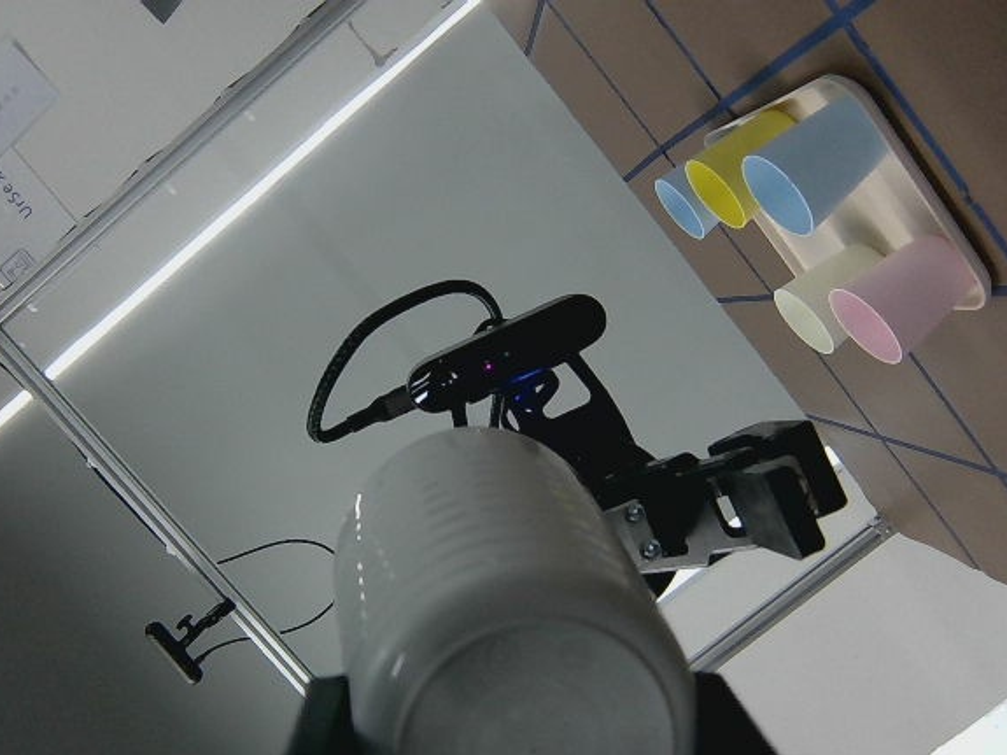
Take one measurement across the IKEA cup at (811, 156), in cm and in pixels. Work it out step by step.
Real size ≈ 6.3 cm
Edge pixels: (793, 129), (841, 200)
Apparent size = √((841 - 793)² + (200 - 129)²) = 86 px
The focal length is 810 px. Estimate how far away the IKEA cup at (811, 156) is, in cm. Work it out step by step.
Distance from the camera = focal length · real size / apparent size = 810 · 6.3 / 86 = 59.3 cm
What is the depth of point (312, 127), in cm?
237.0
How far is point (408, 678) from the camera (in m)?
0.132
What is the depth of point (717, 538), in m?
0.264
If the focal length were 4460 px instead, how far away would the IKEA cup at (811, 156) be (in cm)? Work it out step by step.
Distance from the camera = focal length · real size / apparent size = 4460 · 6.3 / 86 = 326.7 cm
